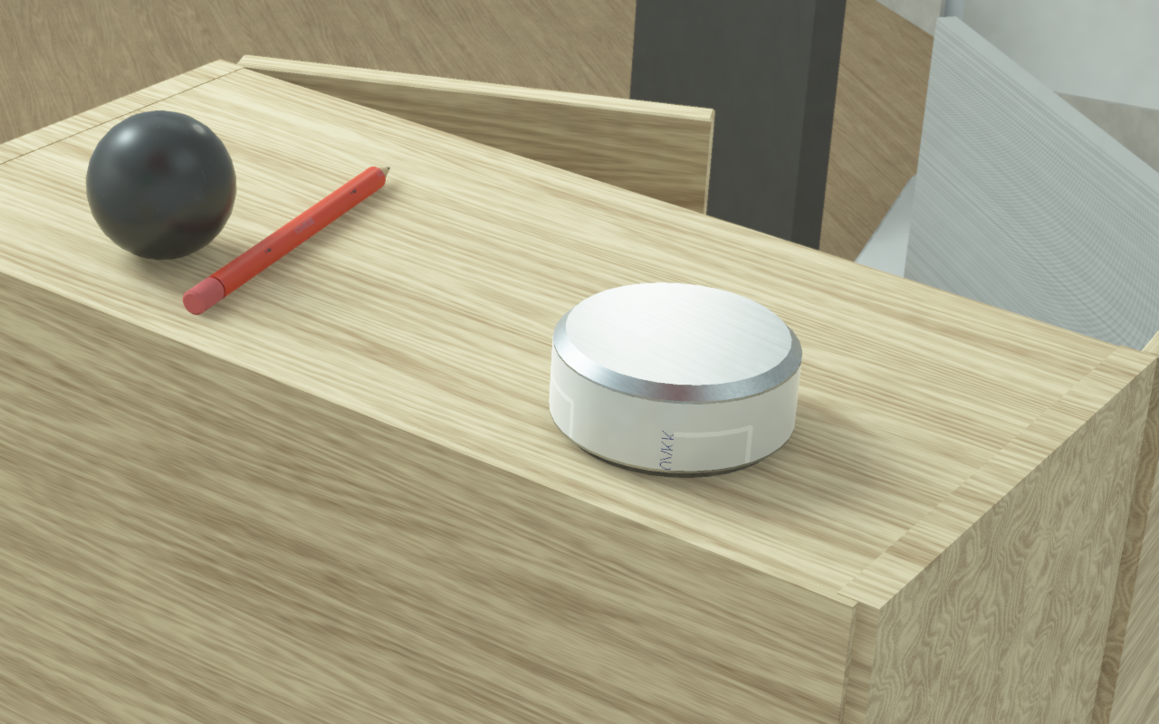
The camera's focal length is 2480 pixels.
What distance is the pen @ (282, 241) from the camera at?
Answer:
Its depth is about 37.5 in.
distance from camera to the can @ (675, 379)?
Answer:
Its depth is about 31.9 in.
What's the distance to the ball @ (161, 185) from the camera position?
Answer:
The ball @ (161, 185) sits about 36.0 in away.
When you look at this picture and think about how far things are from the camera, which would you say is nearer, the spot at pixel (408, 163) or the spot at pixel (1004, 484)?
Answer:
The spot at pixel (1004, 484), by the look of it.
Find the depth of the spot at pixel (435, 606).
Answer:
34.0 in, roughly.
